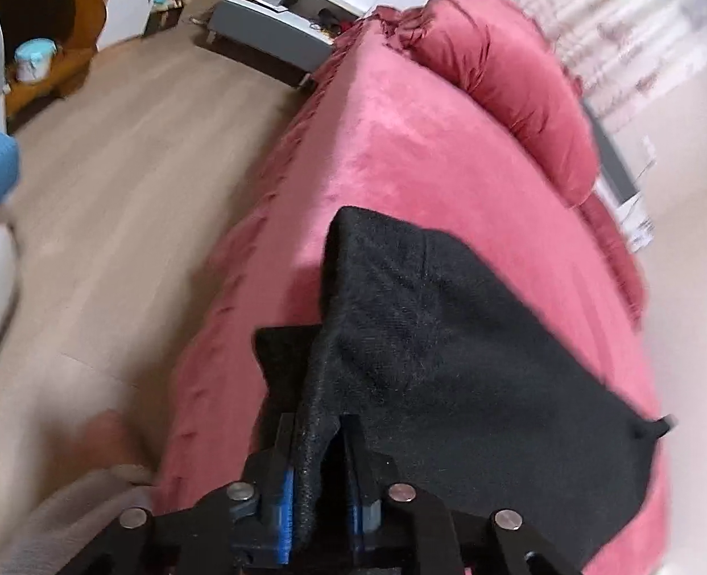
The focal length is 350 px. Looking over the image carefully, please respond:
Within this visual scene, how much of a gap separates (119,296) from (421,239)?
2.031ft

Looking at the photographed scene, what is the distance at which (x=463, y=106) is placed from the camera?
76.4 cm

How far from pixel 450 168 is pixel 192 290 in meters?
0.549

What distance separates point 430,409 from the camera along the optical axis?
17.7 centimetres

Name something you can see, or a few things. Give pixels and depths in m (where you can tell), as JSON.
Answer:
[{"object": "pink pillow", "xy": [508, 87], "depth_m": 0.845}, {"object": "pink-covered bed", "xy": [412, 161], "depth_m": 0.392}, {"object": "large black garment", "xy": [440, 355]}, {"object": "grey cabinet", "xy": [286, 31], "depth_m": 1.150}]

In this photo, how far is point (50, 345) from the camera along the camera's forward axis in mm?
451

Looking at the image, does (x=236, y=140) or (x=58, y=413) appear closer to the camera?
(x=58, y=413)

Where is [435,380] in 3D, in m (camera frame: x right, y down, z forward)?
(0.046, 0.050, 0.184)

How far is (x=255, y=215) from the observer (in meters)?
0.472

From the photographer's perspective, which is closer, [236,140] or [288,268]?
[288,268]

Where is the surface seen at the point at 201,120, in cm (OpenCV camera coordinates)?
(-47.1, -55.3, 96.9)

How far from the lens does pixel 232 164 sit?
36.88 inches

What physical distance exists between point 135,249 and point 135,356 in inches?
9.57

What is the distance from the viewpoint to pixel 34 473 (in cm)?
32.9

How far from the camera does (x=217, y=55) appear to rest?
124.9cm

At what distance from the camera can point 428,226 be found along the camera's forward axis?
0.336 meters

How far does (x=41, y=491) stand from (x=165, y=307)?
17.25 inches

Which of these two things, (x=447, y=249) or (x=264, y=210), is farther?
(x=264, y=210)
